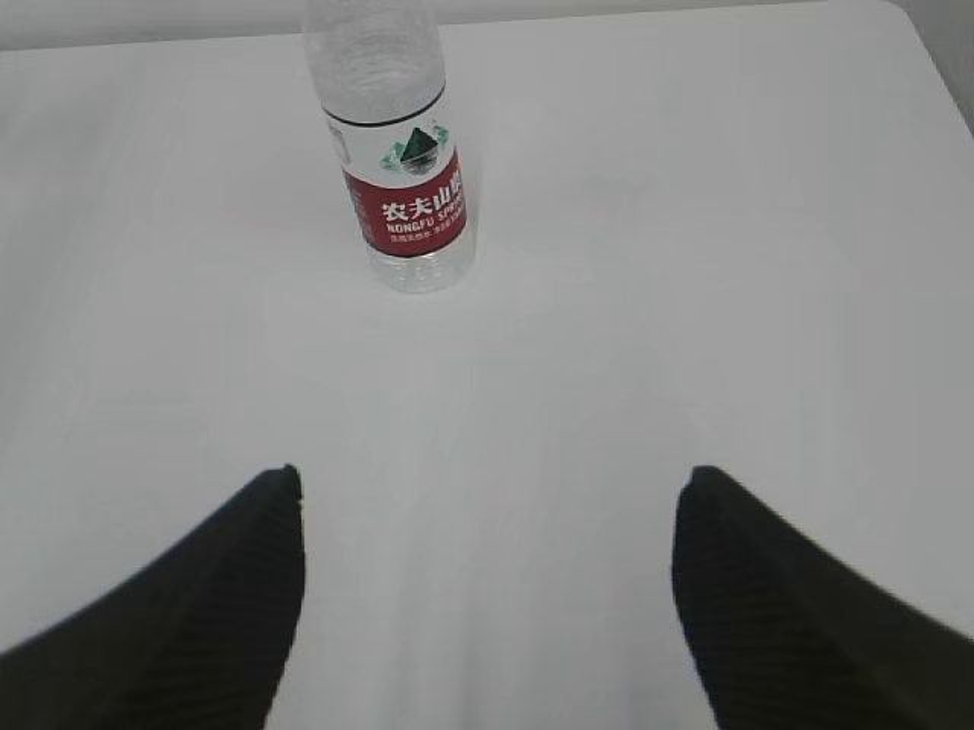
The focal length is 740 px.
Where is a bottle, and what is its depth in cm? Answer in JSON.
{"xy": [373, 52], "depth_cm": 32.8}
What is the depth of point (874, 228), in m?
0.442
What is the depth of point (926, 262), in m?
0.424
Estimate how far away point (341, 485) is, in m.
0.369
